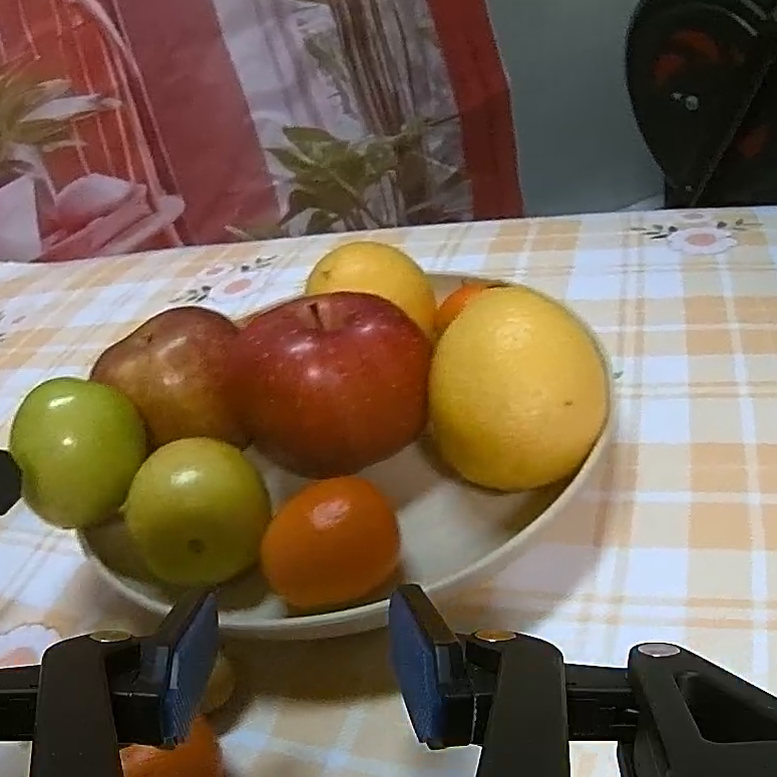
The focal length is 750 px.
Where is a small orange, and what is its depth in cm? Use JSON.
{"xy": [331, 541], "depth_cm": 20.6}
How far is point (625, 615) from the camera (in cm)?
19.0
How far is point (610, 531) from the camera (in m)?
0.216
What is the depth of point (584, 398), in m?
0.202
